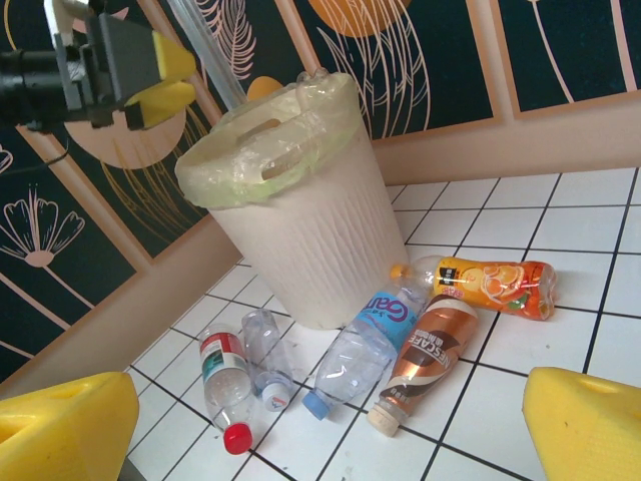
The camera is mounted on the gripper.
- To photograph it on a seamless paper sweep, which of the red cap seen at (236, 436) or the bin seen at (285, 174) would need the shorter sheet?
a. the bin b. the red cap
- b
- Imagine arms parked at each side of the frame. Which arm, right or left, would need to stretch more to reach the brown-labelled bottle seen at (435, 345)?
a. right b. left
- b
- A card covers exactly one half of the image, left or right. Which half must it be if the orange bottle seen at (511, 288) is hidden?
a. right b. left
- a
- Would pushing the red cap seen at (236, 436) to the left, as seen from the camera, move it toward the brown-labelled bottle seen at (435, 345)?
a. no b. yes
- a
